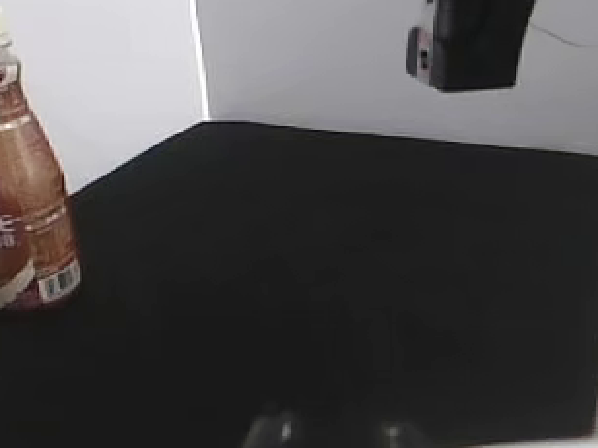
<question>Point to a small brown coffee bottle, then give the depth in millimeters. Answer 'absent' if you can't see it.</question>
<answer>6,171, 498 millimetres</answer>
